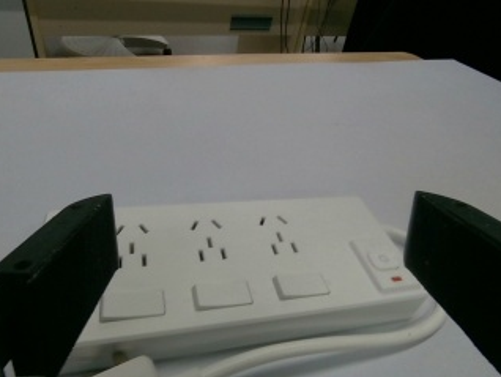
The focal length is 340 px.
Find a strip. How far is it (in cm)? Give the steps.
Pixel: (244, 267)
Opposite edges: (226, 201), (248, 345)
Span in the image = √((248 - 226)² + (345 - 201)²) = 146 px
Physical span ≈ 8.7 cm
Distance = focal length · physical span / span in the image = 340 · 8.7 / 146 = 20.3 cm
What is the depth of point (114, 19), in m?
1.37
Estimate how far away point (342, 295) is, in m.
0.18
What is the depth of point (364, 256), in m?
0.20
